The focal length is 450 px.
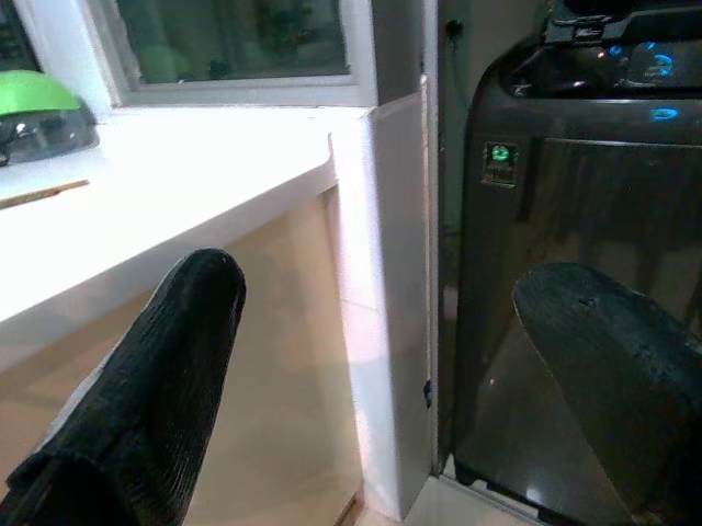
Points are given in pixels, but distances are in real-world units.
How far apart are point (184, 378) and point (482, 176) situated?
586 mm

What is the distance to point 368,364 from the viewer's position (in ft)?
2.22

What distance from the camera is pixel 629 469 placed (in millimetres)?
70

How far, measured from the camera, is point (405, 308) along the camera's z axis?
64.4 centimetres

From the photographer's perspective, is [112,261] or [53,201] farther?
[53,201]

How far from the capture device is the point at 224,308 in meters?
0.09

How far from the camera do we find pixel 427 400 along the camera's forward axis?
789 millimetres

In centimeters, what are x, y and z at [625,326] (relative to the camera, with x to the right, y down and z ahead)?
(4.3, 1.1, 7.0)

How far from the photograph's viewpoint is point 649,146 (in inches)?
18.66

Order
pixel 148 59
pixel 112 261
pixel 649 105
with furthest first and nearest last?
pixel 148 59, pixel 649 105, pixel 112 261

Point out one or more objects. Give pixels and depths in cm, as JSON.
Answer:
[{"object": "white post", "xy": [395, 286], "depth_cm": 61.2}]

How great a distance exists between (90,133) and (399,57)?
0.59m

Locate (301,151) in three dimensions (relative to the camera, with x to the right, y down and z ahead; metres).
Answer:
(-0.060, -0.128, 0.536)

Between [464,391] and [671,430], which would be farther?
[464,391]

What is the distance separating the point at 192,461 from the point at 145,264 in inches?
13.32

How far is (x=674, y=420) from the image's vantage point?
0.06m

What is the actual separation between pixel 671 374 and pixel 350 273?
1.806 feet

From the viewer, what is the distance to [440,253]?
66.6cm
